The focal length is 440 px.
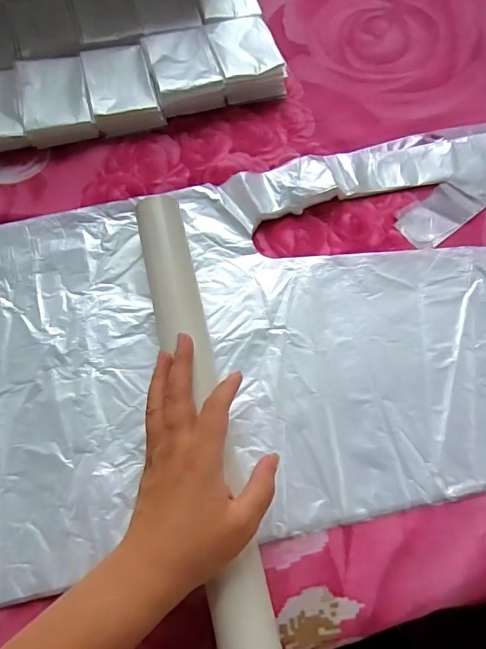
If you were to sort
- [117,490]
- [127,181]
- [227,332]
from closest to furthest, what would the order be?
[117,490], [227,332], [127,181]

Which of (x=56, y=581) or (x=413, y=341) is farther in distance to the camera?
(x=413, y=341)

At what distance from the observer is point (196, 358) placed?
12.95 inches

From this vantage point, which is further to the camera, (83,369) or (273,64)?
(273,64)

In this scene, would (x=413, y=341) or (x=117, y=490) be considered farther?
(x=413, y=341)

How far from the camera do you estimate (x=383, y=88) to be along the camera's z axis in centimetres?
45.6

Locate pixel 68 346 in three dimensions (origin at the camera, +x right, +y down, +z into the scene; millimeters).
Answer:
(-143, 18, 361)

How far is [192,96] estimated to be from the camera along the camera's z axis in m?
0.431

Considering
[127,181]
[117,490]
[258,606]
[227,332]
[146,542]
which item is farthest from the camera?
[127,181]

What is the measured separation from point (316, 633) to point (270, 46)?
50.9cm

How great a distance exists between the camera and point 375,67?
46.7cm

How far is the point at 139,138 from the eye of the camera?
0.438 m

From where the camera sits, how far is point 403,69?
1.515ft

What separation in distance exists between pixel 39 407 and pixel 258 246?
0.745 feet

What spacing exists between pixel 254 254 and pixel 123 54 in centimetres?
25.0

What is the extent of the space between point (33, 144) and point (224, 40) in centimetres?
21.5

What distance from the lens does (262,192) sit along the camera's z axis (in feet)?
1.330

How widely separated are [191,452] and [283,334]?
13.3cm

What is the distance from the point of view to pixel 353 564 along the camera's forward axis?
1.026 feet

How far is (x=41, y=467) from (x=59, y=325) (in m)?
0.112

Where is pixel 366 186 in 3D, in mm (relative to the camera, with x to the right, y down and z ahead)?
(115, -129, 411)

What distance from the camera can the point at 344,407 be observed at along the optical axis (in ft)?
1.139

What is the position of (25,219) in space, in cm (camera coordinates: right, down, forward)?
(-19.3, -9.3, 39.0)
